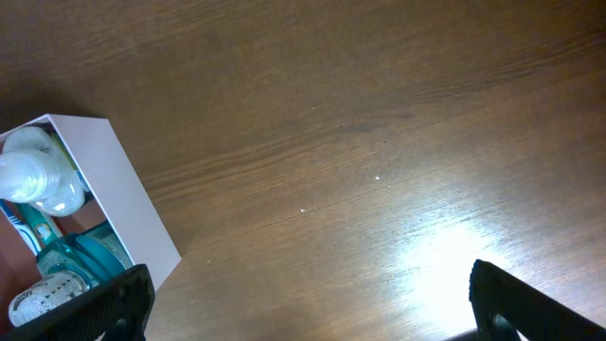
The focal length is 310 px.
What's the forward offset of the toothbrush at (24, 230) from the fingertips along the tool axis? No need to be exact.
Approx. 8in.

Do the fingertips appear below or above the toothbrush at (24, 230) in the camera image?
Below.

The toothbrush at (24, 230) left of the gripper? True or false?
True

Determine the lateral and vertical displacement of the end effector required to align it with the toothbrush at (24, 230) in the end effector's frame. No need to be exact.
12in left, 5in down.

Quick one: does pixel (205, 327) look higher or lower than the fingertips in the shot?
Lower.

